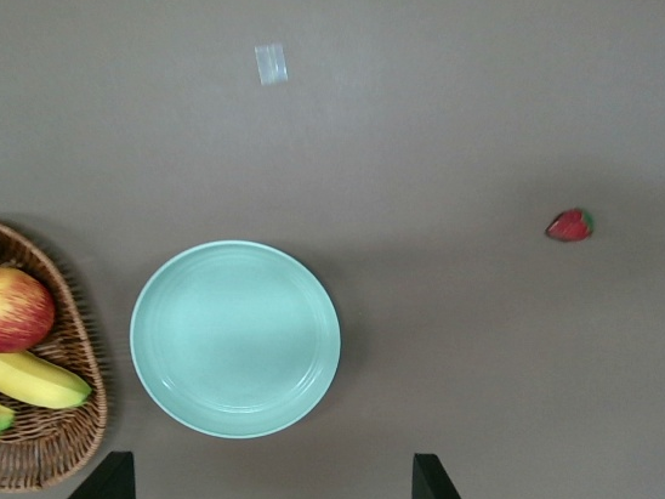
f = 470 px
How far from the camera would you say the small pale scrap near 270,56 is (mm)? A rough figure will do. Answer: Roughly 409 mm
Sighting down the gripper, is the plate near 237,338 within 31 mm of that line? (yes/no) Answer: No
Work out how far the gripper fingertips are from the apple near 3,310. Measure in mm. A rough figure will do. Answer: Roughly 322 mm
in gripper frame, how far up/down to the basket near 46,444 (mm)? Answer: 130 mm down
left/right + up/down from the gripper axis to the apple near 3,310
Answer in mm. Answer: 236 mm to the left / 23 mm up
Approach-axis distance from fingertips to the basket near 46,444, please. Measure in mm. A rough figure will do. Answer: Roughly 309 mm
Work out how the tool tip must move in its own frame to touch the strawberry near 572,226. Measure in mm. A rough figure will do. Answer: 260 mm to the right / 93 mm up / 282 mm forward
